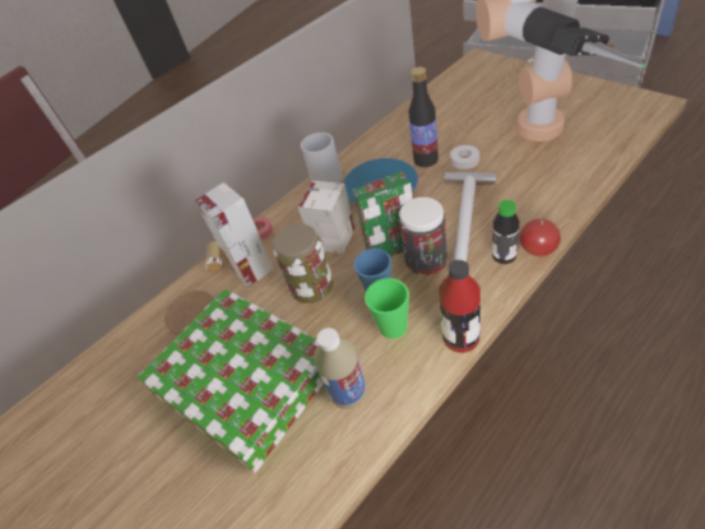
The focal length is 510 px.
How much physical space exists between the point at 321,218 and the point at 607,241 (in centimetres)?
129.1

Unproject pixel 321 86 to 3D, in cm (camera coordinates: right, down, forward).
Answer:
(-9.0, -52.3, 149.4)

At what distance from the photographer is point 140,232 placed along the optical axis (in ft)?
4.192

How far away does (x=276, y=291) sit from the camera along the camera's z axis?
3.396 ft

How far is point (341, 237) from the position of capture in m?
1.045

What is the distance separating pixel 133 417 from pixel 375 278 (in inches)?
19.06

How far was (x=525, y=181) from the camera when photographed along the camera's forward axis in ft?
3.664

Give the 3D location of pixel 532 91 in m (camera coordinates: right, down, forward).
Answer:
(0.391, -0.377, 1.105)

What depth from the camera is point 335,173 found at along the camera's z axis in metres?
1.198

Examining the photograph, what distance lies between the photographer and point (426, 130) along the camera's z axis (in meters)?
1.129

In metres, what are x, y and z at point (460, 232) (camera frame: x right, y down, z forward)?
(0.215, -0.064, 1.018)

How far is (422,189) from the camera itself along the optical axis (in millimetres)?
1158

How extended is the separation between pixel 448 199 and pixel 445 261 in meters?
0.194

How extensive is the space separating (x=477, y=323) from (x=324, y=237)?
0.371m

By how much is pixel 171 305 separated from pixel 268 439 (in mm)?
397

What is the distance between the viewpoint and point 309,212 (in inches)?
39.43

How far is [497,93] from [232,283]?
854 mm

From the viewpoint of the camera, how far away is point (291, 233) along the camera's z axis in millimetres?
928
